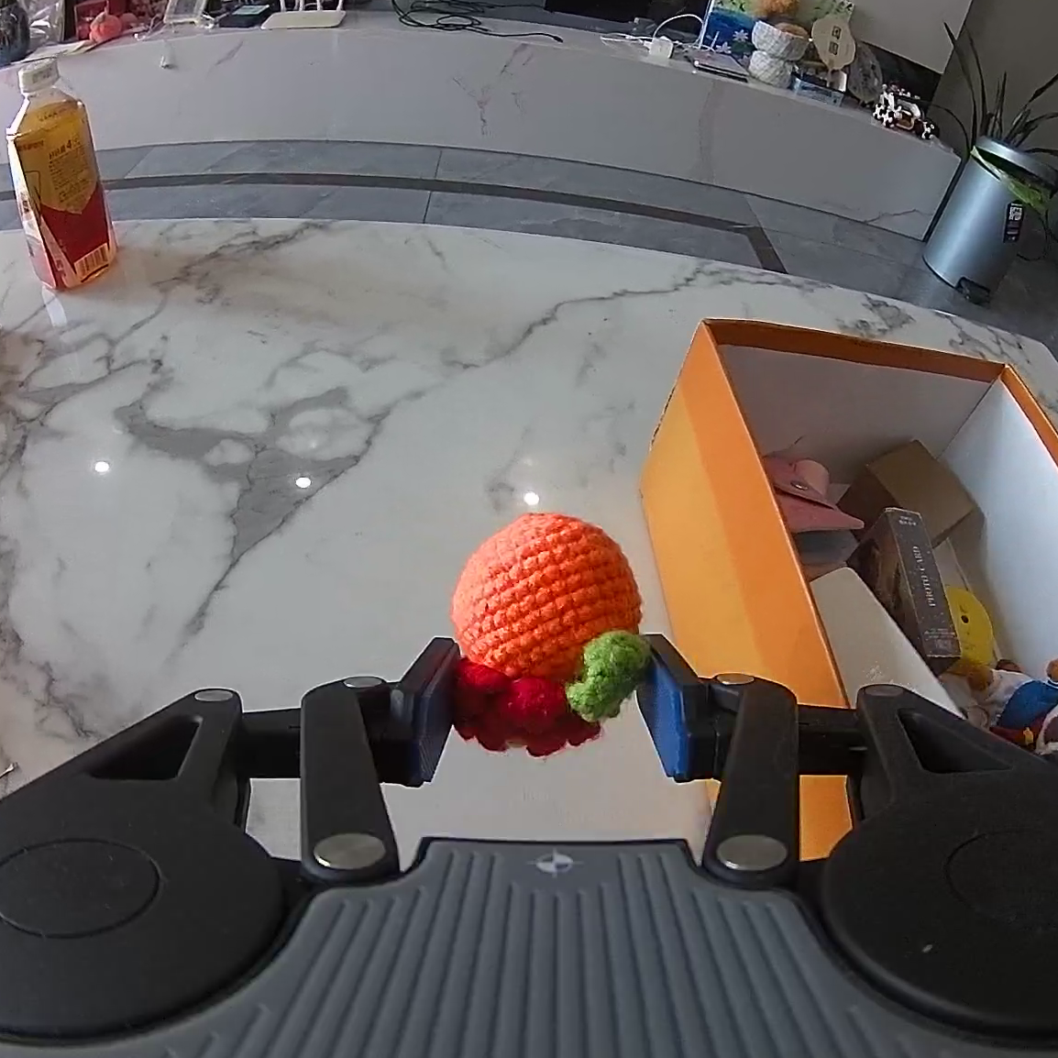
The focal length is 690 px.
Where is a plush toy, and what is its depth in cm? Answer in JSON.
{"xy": [548, 606], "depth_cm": 12.9}
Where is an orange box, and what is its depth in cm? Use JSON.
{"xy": [859, 408], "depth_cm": 35.3}
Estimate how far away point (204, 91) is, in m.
1.318
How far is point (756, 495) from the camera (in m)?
0.244
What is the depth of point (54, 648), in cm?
25.8
